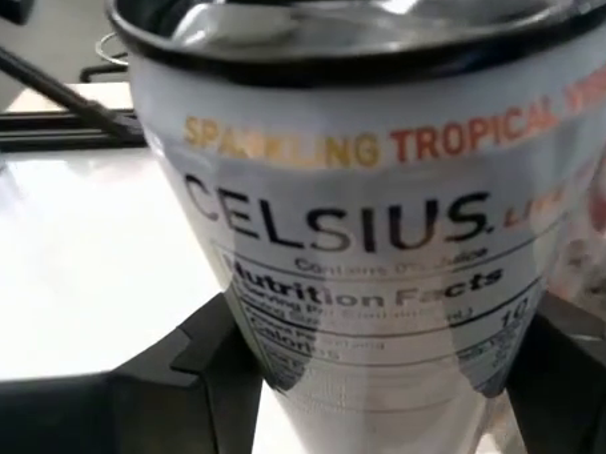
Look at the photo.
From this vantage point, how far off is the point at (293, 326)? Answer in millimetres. Roughly 65 mm.
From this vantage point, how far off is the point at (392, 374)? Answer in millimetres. Roughly 68 mm.
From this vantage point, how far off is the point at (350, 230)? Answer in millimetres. Roughly 50 mm.
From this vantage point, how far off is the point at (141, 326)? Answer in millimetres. Roughly 416 mm.
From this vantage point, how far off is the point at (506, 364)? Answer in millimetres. Roughly 76 mm.
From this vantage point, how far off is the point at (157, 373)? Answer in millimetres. Roughly 62 mm.
